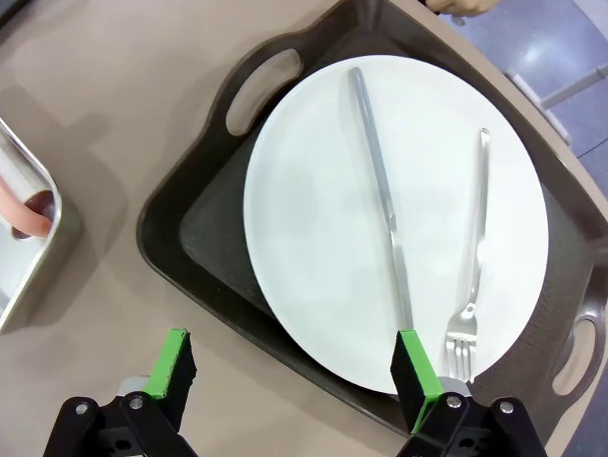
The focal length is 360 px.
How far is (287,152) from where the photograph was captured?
0.232 meters

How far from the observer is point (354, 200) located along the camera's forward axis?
0.242 metres

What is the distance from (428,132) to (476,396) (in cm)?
22.1

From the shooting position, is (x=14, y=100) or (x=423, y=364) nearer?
(x=423, y=364)

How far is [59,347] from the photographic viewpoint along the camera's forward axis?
20.4 centimetres

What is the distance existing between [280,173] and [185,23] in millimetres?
162

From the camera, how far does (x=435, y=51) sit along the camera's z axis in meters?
0.277

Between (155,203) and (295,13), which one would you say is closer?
(155,203)

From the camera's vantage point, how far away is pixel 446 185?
26.3 cm

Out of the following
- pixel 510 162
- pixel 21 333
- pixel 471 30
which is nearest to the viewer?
pixel 21 333

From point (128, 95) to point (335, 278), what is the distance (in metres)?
0.204

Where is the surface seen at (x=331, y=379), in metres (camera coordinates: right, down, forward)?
(0.018, 0.099, 0.224)

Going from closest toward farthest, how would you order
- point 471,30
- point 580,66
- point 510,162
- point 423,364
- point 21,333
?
point 423,364
point 21,333
point 510,162
point 471,30
point 580,66

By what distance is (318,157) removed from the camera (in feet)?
0.781

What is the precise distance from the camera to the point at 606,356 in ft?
0.981

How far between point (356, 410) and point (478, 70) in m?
0.329

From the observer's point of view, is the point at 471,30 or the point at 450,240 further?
the point at 471,30

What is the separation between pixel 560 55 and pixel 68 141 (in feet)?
6.396

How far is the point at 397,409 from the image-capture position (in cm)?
23.2

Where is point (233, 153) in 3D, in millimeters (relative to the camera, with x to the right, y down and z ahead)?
(-50, -53, 247)

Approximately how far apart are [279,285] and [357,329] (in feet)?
0.197

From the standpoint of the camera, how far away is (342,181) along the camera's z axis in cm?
24.1

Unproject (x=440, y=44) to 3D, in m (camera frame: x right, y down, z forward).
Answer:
(0.119, -0.162, 0.273)
